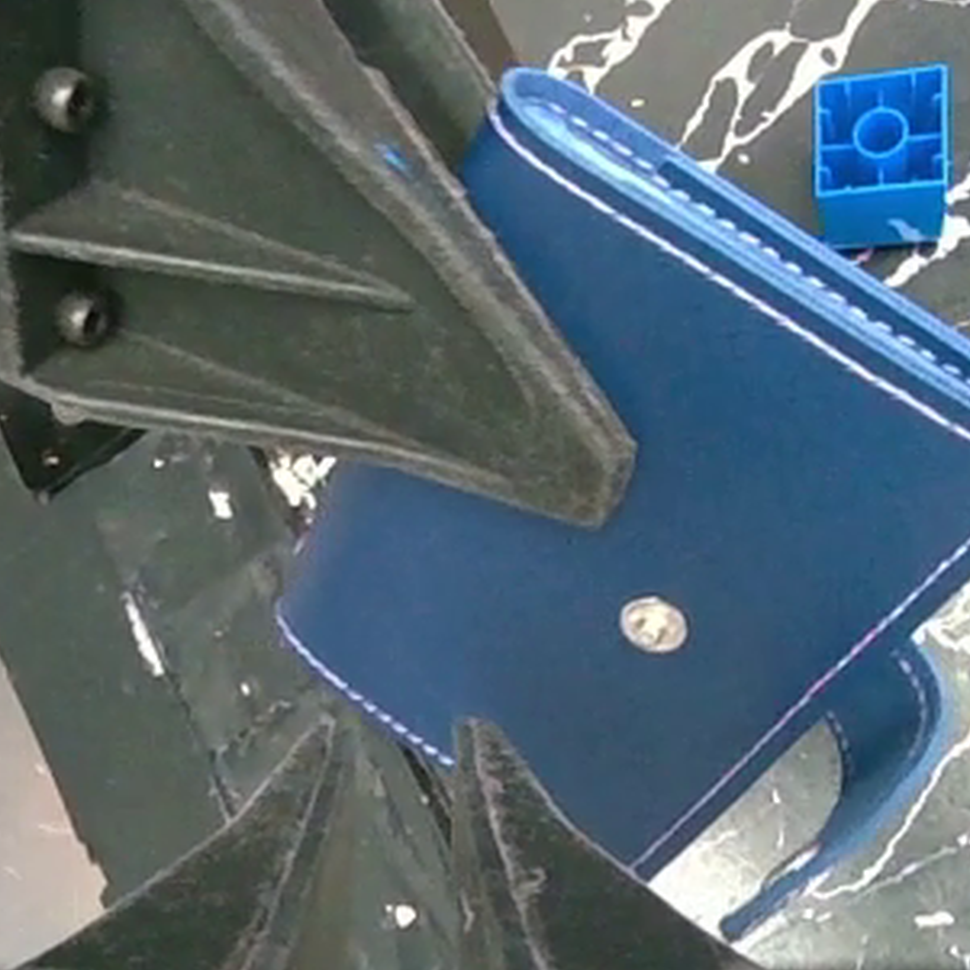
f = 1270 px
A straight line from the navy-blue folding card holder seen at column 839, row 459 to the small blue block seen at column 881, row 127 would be 8.9 inches long.
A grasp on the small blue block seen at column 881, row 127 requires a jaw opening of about 1.3 inches.
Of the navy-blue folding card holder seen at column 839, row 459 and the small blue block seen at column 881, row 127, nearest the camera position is the navy-blue folding card holder.
